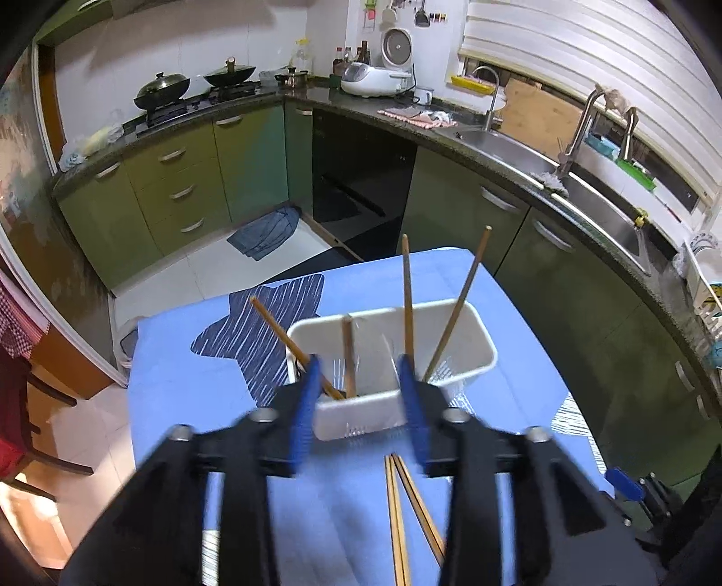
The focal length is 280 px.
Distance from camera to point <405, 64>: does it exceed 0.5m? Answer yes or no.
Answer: Yes
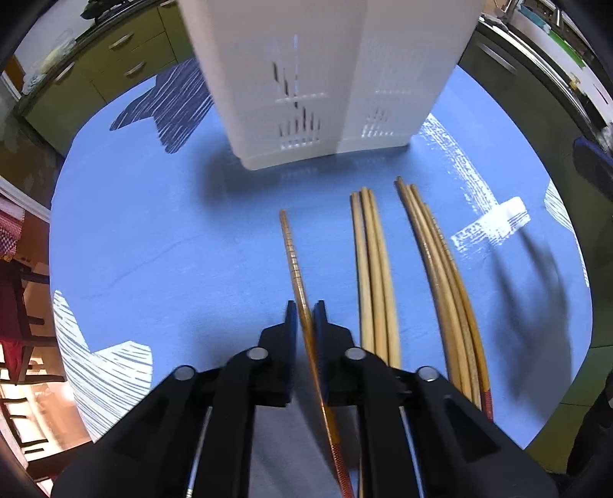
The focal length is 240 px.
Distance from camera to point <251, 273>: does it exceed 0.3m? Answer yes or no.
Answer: No
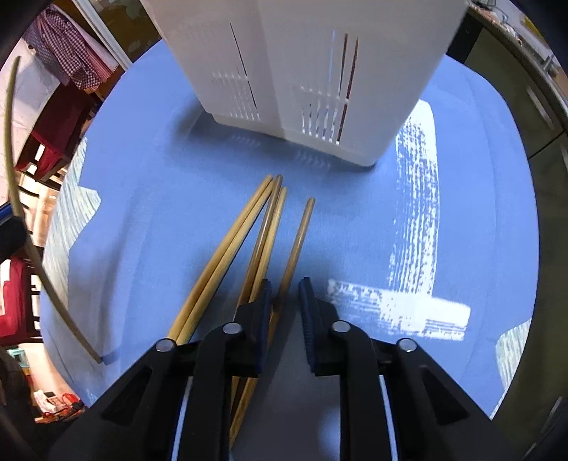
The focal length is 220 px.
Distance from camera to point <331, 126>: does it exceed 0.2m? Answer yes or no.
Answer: No
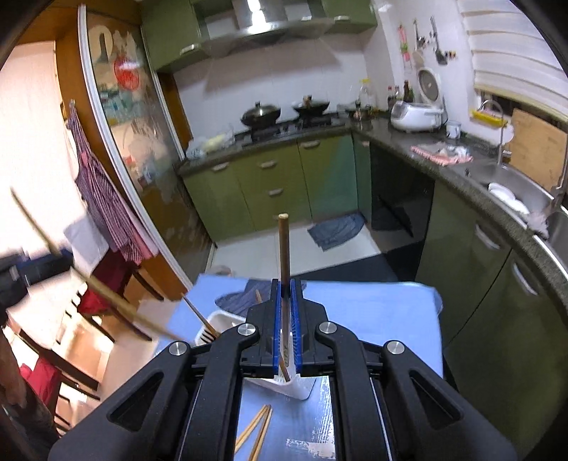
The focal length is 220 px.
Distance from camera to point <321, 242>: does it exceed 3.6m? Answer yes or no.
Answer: No
